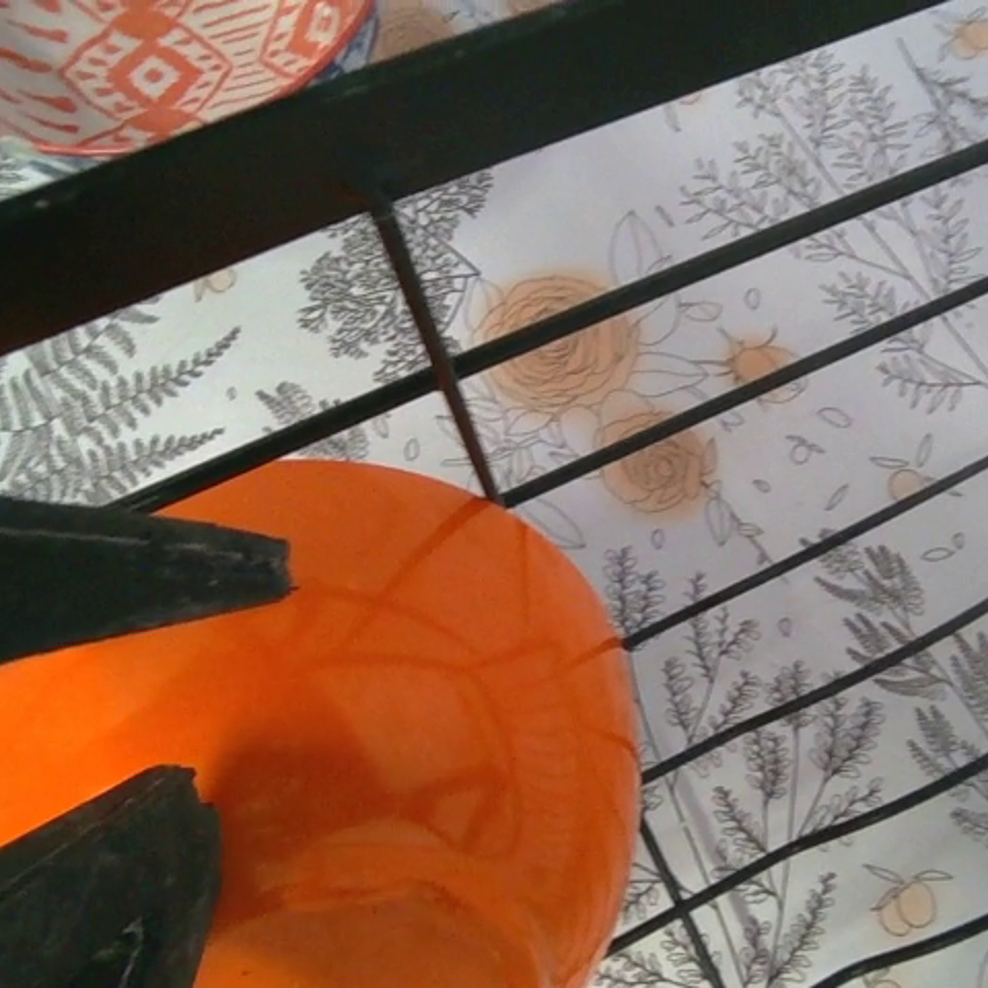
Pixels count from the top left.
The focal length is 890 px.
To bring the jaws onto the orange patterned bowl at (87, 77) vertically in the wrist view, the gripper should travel 0.074m up.
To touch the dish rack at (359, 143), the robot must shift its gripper 0.024m to the left, 0.067m up and 0.008m forward.
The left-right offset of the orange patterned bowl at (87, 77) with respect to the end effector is 0.150m to the left.
